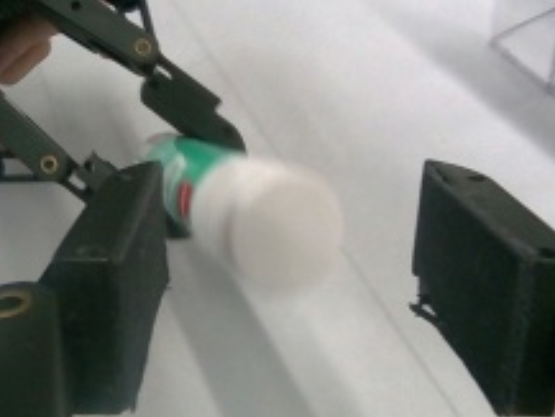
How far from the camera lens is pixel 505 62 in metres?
0.254

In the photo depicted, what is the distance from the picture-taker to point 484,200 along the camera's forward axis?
3.48 inches

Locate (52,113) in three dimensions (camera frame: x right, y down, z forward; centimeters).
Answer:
(-12.7, -5.4, 30.4)

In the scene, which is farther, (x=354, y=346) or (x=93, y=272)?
(x=354, y=346)

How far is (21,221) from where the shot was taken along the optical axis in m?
0.260

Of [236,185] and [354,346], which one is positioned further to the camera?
[354,346]

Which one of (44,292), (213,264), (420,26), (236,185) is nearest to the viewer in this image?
(44,292)

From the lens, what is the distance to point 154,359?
20.6cm

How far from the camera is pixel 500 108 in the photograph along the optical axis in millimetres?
240

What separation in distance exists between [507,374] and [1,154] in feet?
0.484

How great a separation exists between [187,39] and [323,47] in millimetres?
82

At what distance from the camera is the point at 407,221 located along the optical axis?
21.7 centimetres

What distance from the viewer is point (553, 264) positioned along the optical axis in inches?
2.88

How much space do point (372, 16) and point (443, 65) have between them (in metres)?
0.055

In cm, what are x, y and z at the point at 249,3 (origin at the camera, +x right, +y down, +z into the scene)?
(-1.7, -12.2, 32.5)

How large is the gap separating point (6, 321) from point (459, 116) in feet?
0.708

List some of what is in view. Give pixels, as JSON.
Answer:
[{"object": "white cap", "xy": [274, 218]}]

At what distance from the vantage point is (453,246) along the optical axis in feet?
0.301
